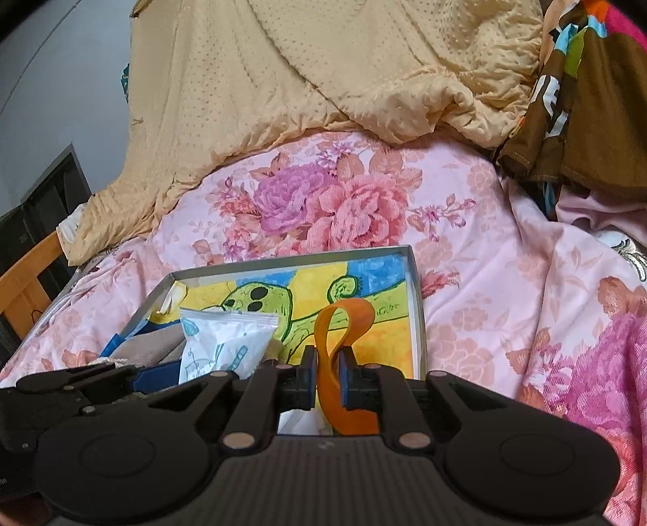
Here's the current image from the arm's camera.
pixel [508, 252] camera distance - 30.7 centimetres
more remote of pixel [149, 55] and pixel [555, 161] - Pixel [149, 55]
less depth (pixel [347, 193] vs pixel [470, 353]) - Pixel [470, 353]
